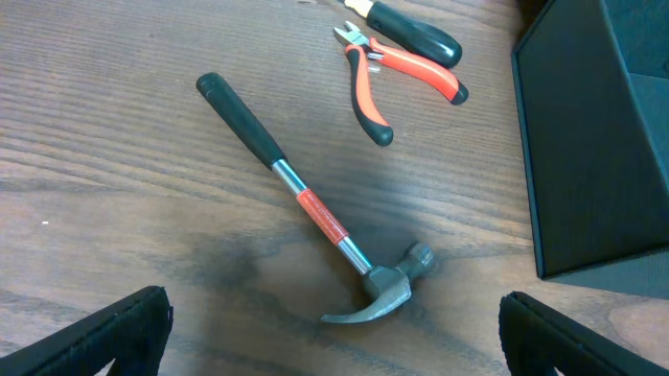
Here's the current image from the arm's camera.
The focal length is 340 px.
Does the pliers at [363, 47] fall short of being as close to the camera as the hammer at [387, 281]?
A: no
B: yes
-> B
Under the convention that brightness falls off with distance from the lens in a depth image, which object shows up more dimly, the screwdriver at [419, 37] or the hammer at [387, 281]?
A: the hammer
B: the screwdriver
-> B
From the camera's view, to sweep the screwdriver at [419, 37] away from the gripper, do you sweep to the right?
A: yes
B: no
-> A
